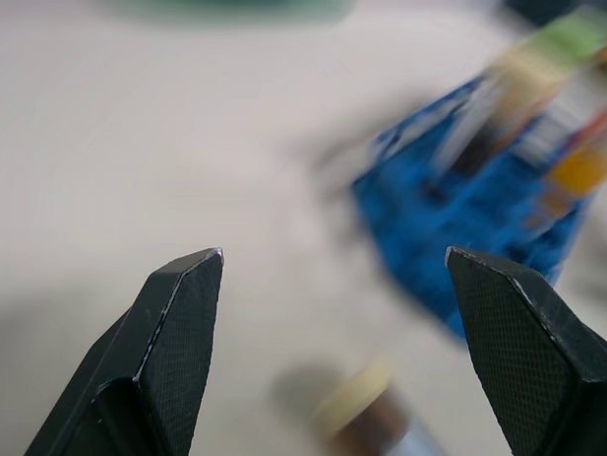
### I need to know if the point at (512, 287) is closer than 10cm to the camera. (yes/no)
yes

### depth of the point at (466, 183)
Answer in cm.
24.7

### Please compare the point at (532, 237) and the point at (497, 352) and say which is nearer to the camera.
point at (497, 352)

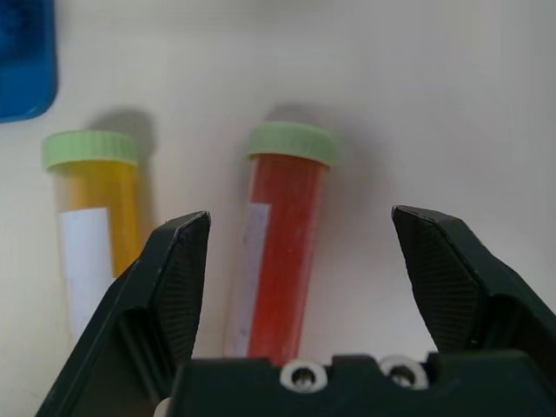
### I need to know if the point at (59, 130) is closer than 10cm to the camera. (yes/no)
no

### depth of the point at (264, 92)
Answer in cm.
14.5

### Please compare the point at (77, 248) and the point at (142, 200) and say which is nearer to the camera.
point at (77, 248)

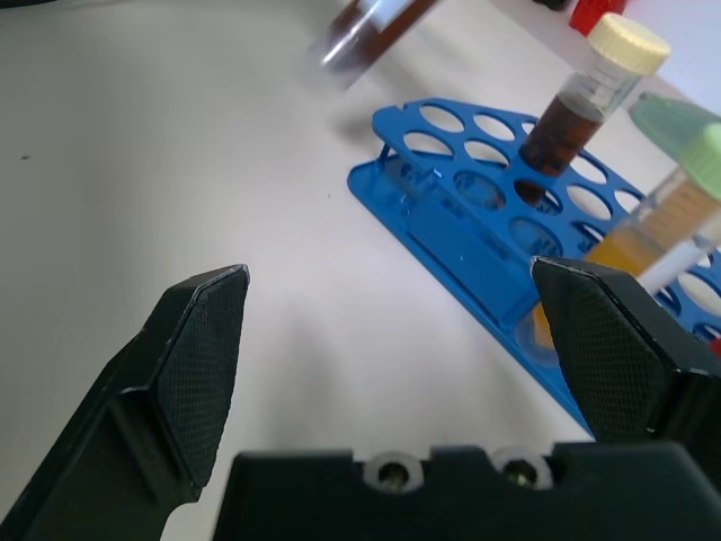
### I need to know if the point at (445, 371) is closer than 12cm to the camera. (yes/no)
no

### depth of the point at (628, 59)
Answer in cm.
19.4

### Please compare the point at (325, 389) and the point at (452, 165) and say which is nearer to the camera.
point at (325, 389)

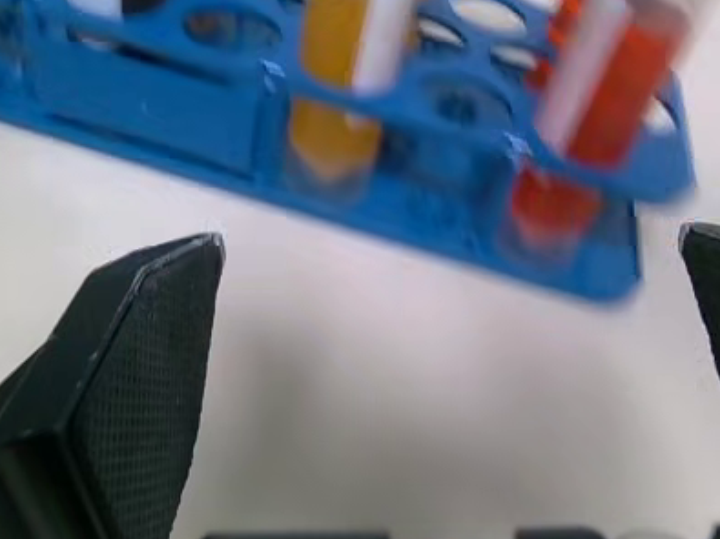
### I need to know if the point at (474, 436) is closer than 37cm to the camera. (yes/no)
yes

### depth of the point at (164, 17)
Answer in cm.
20.5

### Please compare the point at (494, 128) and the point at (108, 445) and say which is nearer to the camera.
point at (108, 445)

